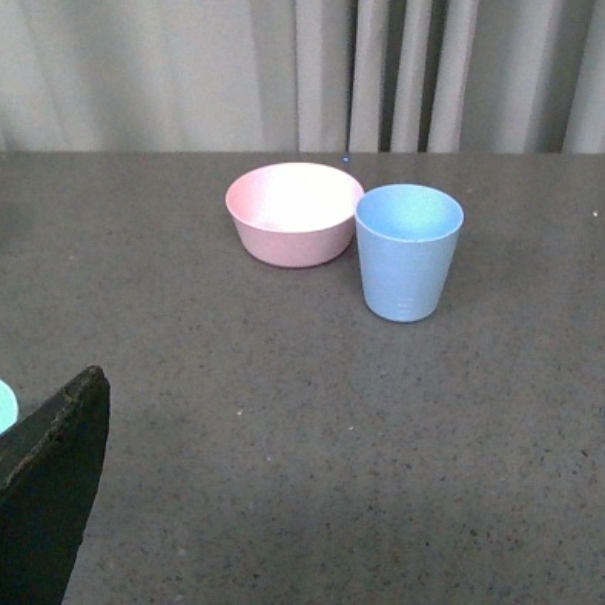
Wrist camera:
> The blue cup at (409, 224), length end to end?
approximately 10.4 centimetres
> Does the blue cup at (409, 224) measure less than 10 centimetres from side to side?
yes
